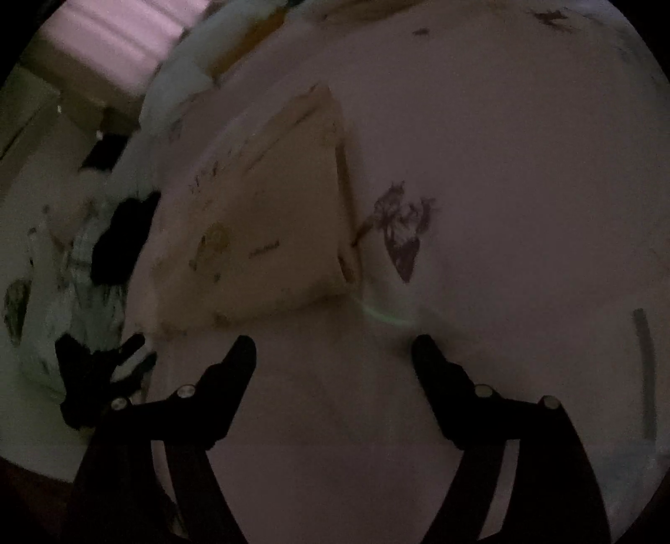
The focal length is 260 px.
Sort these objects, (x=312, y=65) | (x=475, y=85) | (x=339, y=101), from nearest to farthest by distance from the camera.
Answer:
(x=475, y=85) < (x=339, y=101) < (x=312, y=65)

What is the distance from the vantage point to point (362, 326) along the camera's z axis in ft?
0.398

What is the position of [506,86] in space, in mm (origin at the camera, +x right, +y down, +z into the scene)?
(117, -127, 110)

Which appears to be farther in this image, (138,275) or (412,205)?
(138,275)

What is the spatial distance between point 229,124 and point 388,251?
0.473m

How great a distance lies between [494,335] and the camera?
85 millimetres

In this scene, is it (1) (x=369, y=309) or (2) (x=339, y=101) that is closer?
(1) (x=369, y=309)

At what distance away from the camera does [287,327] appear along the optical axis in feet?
0.491

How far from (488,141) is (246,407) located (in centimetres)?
22.2

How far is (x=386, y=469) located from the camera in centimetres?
8.7

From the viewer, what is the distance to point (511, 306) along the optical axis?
84 mm

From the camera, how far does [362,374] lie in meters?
0.112

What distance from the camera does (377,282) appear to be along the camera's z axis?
0.124m

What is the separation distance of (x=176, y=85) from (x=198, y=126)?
0.478 ft

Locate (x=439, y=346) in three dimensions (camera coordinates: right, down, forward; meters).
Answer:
(0.043, 0.031, 0.097)

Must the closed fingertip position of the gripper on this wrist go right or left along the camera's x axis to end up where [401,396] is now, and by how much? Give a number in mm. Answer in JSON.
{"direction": "right", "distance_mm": 27}

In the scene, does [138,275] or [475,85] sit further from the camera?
[138,275]

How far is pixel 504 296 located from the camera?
0.087 metres

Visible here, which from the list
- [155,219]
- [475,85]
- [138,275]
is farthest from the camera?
[155,219]

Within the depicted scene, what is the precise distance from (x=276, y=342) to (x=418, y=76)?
0.237 meters

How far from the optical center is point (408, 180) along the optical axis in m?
0.135

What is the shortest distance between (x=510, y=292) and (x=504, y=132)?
0.304 feet

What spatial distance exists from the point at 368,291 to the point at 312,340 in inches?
1.61

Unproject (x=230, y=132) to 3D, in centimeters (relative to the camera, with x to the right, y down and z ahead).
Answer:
(-19.1, -25.4, 38.8)

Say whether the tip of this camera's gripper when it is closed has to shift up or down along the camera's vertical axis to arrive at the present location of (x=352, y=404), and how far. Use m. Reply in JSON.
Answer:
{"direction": "down", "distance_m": 0.026}

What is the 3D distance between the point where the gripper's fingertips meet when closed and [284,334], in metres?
0.037

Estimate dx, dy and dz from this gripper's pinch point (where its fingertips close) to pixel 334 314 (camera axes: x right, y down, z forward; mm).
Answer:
(-1, -14, 3)
